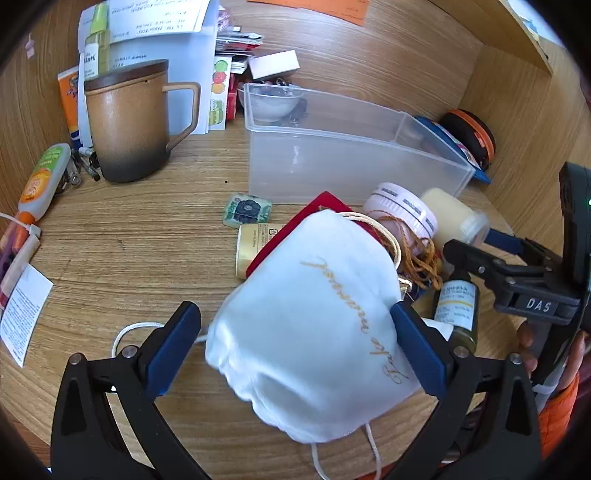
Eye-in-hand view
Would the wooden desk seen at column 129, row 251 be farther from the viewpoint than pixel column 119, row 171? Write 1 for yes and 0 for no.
0
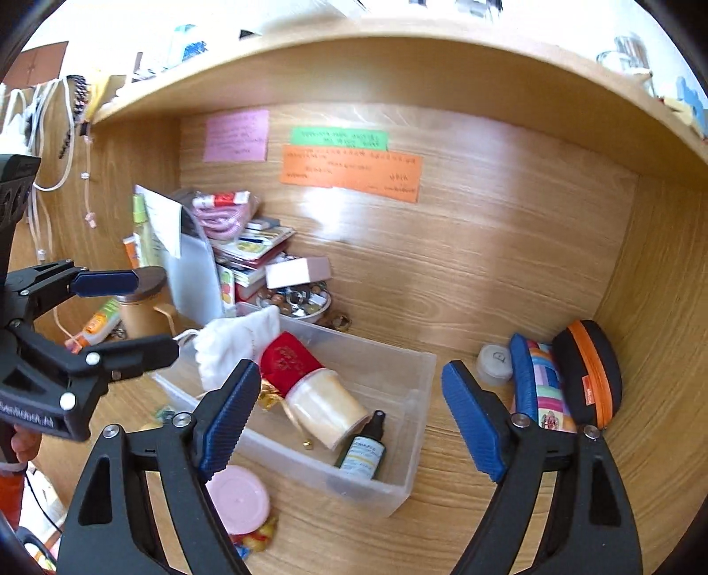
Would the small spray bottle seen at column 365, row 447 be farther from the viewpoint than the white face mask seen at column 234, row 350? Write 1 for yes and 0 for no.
0
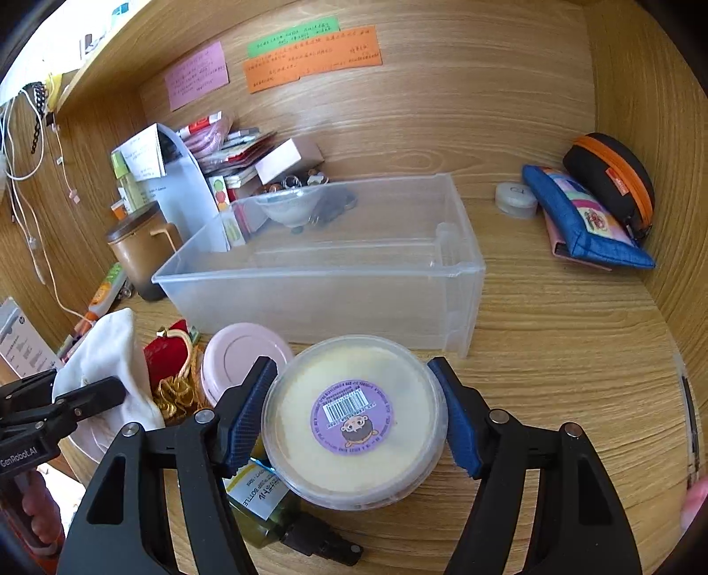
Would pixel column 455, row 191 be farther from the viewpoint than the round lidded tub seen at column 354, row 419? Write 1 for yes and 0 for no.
1
